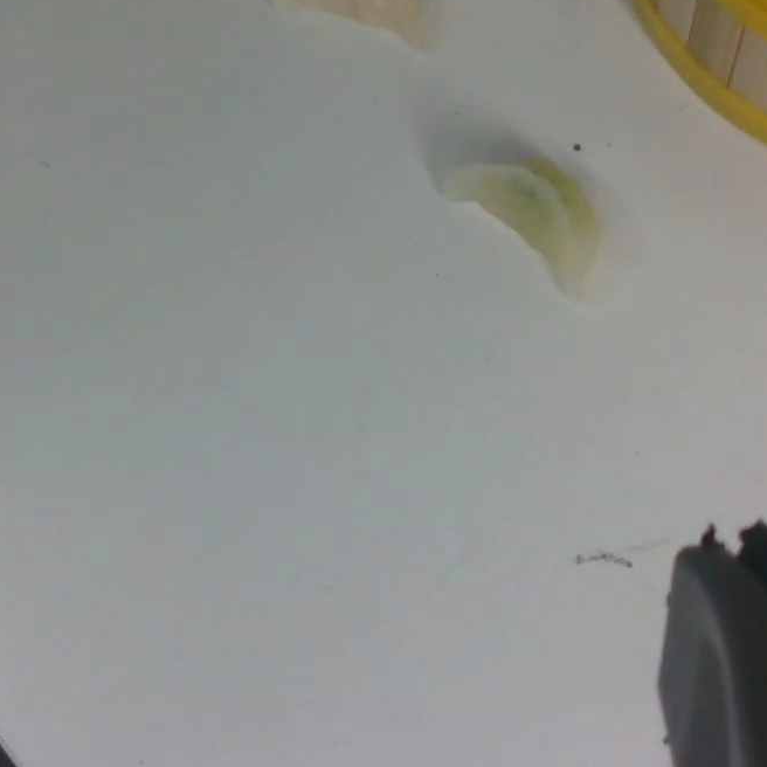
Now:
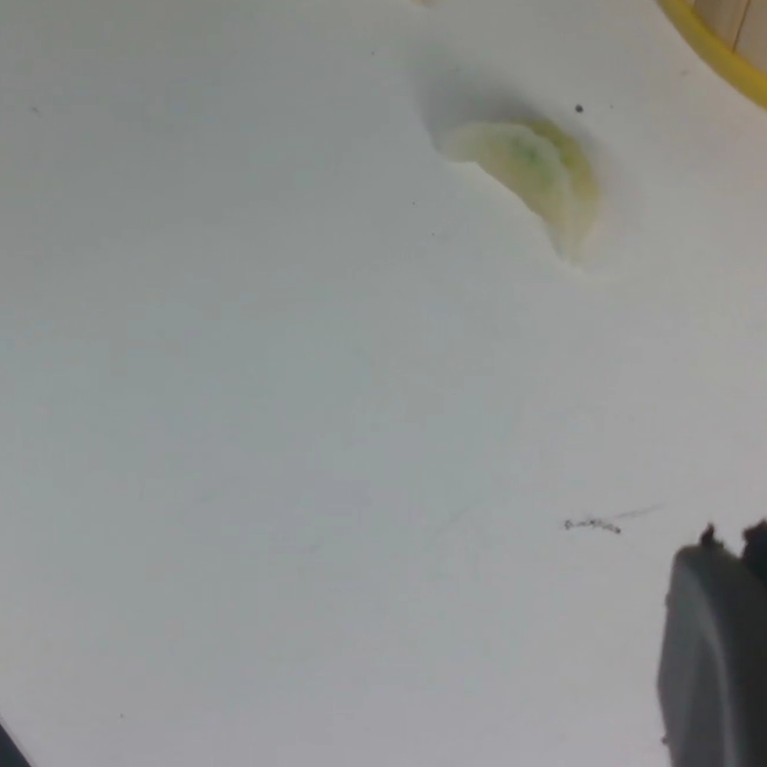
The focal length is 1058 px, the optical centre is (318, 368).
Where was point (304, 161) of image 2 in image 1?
[308, 207]
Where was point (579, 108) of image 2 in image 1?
[577, 146]
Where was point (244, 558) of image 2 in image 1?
[260, 601]
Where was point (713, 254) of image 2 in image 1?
[715, 286]
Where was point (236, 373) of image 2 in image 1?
[247, 417]
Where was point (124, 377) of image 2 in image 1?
[137, 423]
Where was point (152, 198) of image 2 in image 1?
[160, 246]
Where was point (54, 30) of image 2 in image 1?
[60, 86]
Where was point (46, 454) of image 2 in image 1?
[61, 502]
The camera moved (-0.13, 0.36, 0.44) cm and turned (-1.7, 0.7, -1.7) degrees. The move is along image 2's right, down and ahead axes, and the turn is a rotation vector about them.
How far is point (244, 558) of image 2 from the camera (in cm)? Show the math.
In image 1: (260, 601)
Lens distortion: small
Without the rotation = (260, 601) rotated by (1.7, -0.7, 1.7) degrees = (241, 566)
Parallax in y = 566 - 558 = 8 px, too small to triangulate
Estimated depth ~ 34.8 cm
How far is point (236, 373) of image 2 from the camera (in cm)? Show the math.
In image 1: (247, 417)
Lens distortion: small
Without the rotation = (247, 417) rotated by (1.7, -0.7, 1.7) degrees = (233, 383)
Parallax in y = 383 - 373 = 10 px
Pixels from centre = 383 - 368 = 15 px
Depth = (focal length * move down - pixels from centre * move ahead) / parallax = (1058 * 0.36 - 15 * 0.44) / 10 = (380.88 - 6.6) / 10 = 374.28 / 10 = 37.4 cm
